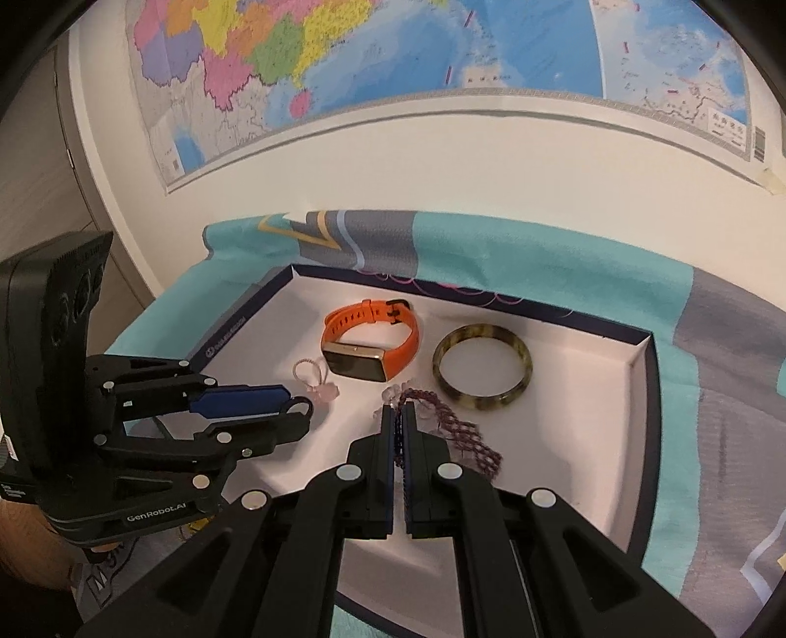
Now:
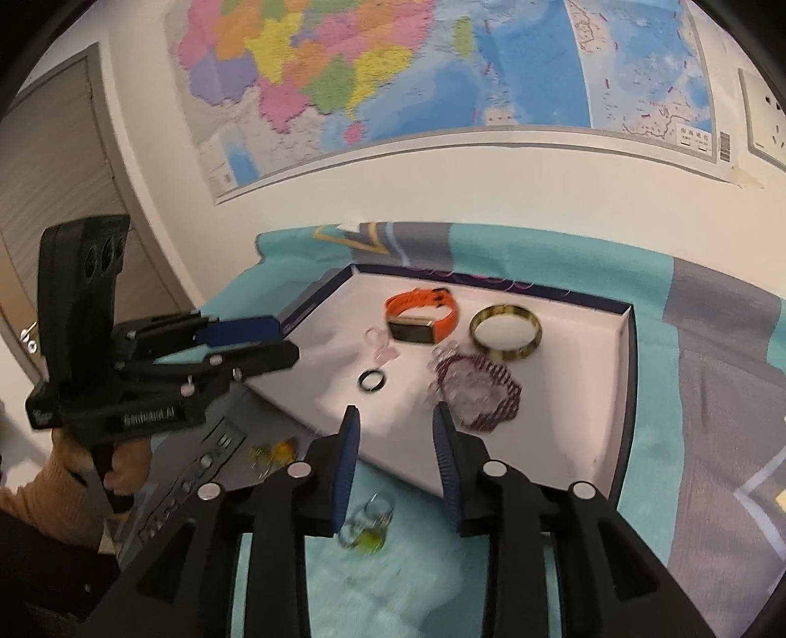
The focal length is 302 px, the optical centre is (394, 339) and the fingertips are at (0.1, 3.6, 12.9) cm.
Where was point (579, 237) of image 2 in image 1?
[579, 234]
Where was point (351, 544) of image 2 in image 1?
out of view
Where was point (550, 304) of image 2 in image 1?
[544, 326]
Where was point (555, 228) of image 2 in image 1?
[548, 222]
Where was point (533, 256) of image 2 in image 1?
[520, 257]
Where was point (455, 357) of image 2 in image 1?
[412, 402]
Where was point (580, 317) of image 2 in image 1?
[581, 344]
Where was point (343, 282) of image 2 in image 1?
[280, 288]
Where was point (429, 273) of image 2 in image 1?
[384, 278]
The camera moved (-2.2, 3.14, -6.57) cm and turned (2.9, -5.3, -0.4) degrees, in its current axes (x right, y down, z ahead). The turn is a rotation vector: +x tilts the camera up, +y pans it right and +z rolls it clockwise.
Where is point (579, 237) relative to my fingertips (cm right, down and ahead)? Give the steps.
Same point in image 1: (579, 234)
Lens distortion: too large to triangulate
Depth by eye ≈ 25.4 cm
Right of the camera ≈ 18.9 cm
Down from the camera ≈ -10.4 cm
From the fingertips = (right, down, depth) - fingertips = (18.9, -10.4, 25.4) - (0.1, 3.6, 12.9) = (18.8, -14.0, 12.5) cm
Is that point where the fingertips would close? no
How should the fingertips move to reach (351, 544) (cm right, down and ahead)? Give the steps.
Same point in image 1: out of view, so can't triangulate
Depth by eye ≈ 14.8 cm
Right of the camera ≈ -2.5 cm
Down from the camera ≈ 12.2 cm
From the fingertips = (right, down, depth) - fingertips = (-2.5, 12.2, 14.8) - (0.1, 3.6, 12.9) = (-2.6, 8.6, 1.9) cm
Is that point where the fingertips would close? no
